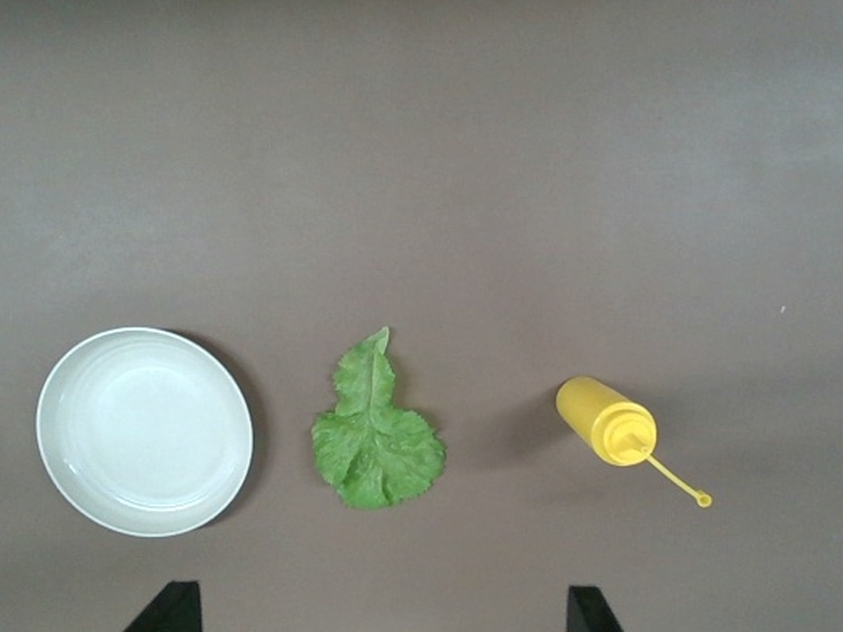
**Question:** Which direction would be a mistaken instruction for sliding from the yellow squeeze bottle at (611, 423) over to the green lettuce leaf in this image, right or left?
(A) right
(B) left
**Answer:** (A) right

**Question:** Of right or left, which half of the picture contains the yellow squeeze bottle at (611, 423)?
(A) right
(B) left
**Answer:** (A) right

